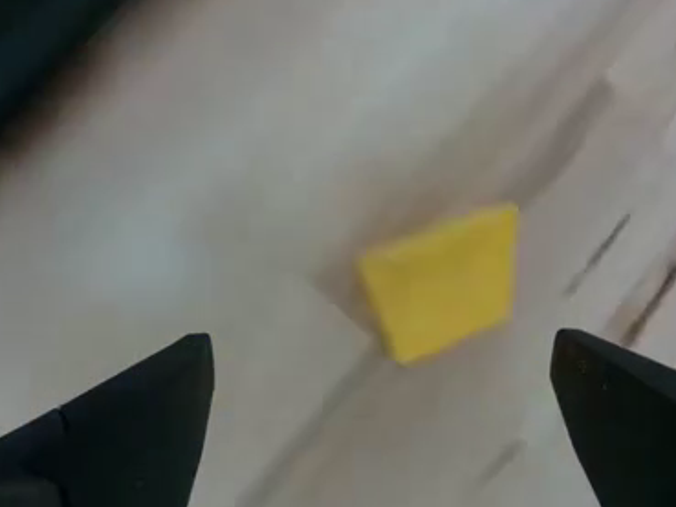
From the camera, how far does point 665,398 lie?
3.03 inches

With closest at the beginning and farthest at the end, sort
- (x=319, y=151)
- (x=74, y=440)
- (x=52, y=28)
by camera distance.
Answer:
(x=74, y=440)
(x=52, y=28)
(x=319, y=151)

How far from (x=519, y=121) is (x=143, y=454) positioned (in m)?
0.12

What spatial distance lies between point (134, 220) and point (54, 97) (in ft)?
0.11

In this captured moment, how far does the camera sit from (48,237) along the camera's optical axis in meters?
0.13

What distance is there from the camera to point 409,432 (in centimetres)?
14.8

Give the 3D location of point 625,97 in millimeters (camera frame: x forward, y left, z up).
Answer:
(158, -76, 41)

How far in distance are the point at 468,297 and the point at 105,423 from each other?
9.0 cm

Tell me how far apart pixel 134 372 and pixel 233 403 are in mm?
58

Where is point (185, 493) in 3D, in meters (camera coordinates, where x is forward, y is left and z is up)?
(0.092, 0.024, -0.037)

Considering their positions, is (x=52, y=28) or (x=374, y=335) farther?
(x=374, y=335)

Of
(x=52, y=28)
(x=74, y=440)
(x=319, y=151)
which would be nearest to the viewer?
(x=74, y=440)

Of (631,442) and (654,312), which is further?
(654,312)

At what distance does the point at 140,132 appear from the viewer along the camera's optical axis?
0.451 ft

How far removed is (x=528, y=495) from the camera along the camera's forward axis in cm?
15.4

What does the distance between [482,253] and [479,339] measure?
3.1 centimetres

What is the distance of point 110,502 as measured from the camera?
68mm

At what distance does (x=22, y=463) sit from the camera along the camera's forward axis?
61 mm

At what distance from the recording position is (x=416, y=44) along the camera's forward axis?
5.84 inches

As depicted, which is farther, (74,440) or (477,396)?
(477,396)

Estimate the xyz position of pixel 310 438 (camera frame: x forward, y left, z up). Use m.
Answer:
(0.144, 0.007, -0.045)

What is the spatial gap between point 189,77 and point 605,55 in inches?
4.22

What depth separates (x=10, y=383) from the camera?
5.24 inches
